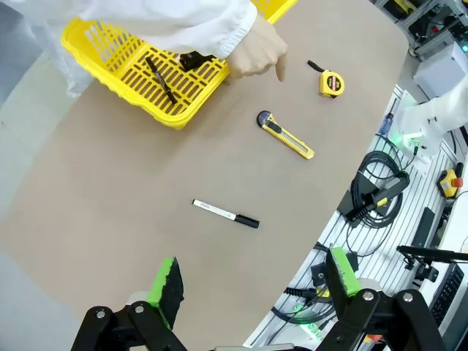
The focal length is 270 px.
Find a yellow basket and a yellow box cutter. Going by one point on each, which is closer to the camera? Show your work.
Yellow basket: pixel (110, 53), depth ≈ 42.9 cm
Yellow box cutter: pixel (265, 120), depth ≈ 53.4 cm
Compare the depths: 42.9 < 53.4
Closer to the camera: yellow basket
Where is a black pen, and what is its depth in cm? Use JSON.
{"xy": [150, 62], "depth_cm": 50.1}
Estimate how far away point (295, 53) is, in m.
0.57
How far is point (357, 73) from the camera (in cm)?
59.9
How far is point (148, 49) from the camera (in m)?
0.51
